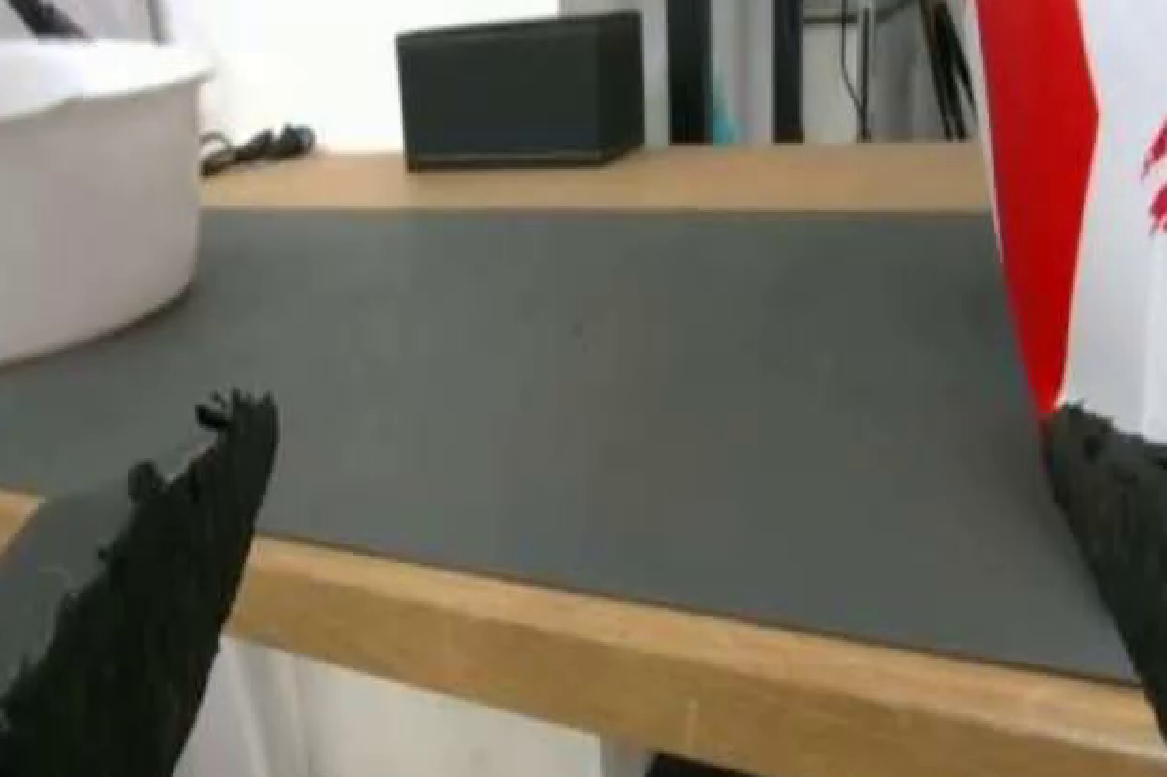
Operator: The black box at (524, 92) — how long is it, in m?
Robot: 0.223 meters end to end.
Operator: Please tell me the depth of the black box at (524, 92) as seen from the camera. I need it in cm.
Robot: About 81.5 centimeters from the camera.
